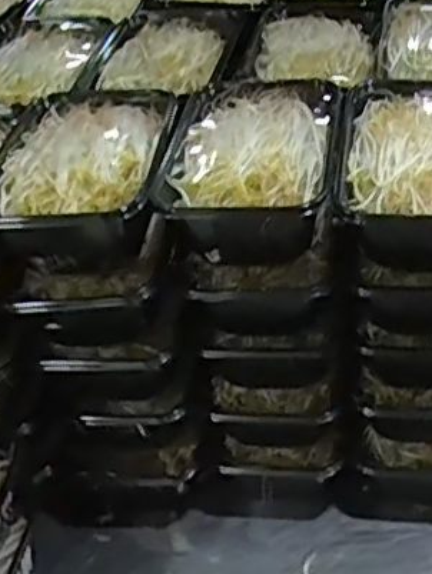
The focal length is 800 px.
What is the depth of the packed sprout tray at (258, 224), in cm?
61.5
